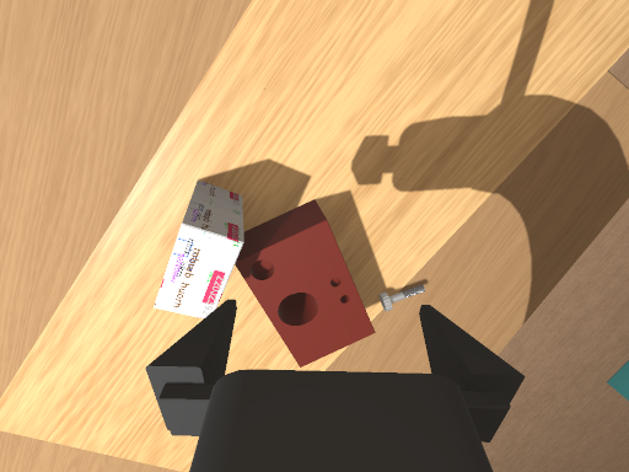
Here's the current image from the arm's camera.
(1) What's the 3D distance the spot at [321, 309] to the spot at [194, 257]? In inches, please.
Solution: about 5 inches
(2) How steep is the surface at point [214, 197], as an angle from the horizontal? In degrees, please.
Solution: about 90°
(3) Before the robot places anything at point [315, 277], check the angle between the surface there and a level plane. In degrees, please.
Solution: about 0°
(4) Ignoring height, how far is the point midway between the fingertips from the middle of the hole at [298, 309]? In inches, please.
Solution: about 3 inches
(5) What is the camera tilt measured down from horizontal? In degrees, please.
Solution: about 62°
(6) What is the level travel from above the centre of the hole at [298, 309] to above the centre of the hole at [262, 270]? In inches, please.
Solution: about 2 inches
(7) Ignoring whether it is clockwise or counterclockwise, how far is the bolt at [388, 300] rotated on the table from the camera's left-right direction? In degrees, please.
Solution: about 15°
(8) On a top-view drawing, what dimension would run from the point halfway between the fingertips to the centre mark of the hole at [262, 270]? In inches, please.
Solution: about 2 inches
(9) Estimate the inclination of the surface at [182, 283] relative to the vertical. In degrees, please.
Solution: about 90°
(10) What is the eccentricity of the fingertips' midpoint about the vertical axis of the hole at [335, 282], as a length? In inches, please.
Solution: about 3 inches
